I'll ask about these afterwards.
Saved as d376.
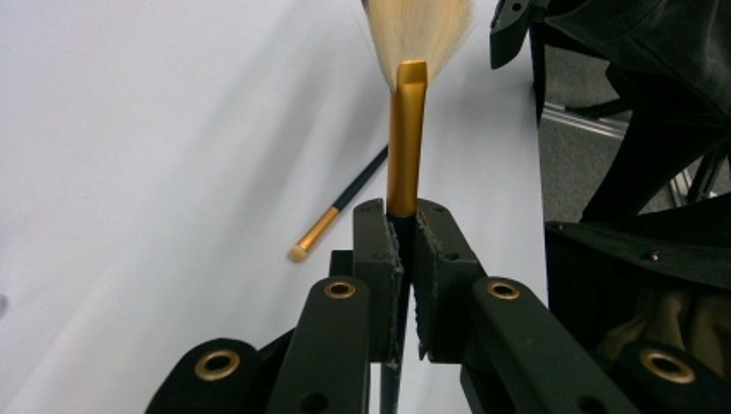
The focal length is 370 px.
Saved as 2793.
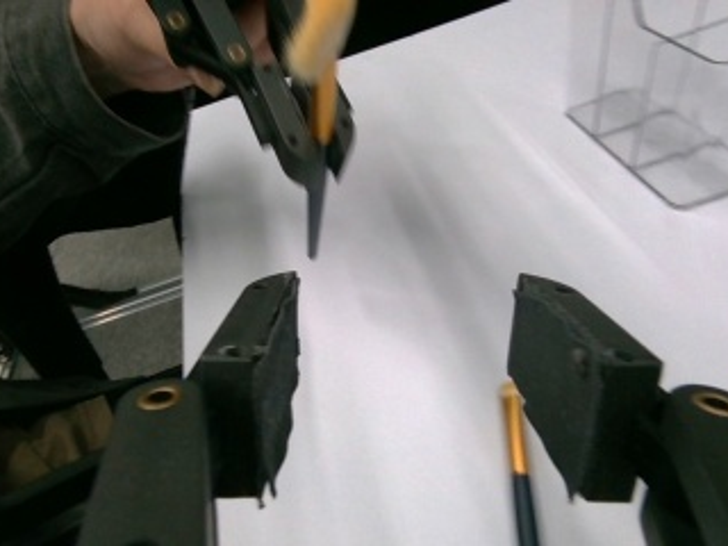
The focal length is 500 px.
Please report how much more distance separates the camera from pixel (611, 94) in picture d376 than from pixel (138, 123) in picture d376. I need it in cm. roughly 122.2 centimeters
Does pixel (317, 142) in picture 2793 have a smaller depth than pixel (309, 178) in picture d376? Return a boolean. true
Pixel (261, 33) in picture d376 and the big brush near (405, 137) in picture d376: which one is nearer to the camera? the big brush near (405, 137) in picture d376
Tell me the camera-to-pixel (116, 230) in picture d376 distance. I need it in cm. roughly 22.4 centimeters
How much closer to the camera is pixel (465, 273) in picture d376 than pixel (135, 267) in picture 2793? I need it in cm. 134.3 centimeters
